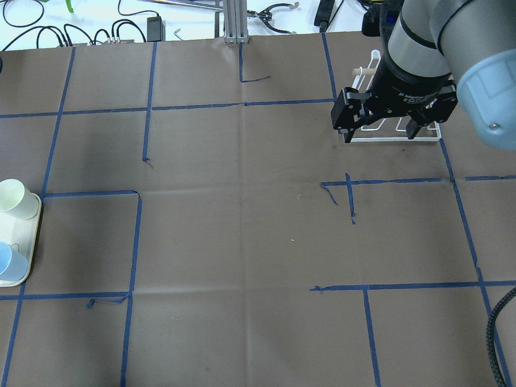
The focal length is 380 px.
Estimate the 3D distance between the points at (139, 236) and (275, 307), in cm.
33.8
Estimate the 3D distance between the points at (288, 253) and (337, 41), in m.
0.626
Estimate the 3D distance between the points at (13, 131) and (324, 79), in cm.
83.4
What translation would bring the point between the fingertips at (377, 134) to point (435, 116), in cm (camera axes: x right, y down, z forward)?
5.8, -1.5, -5.5
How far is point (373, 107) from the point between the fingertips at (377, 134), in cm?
9.6
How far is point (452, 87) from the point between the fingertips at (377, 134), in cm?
12.0
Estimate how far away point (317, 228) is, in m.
0.831
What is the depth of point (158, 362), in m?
0.741
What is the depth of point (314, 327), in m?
0.748
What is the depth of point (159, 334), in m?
0.763
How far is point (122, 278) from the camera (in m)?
0.810
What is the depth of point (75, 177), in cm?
91.9
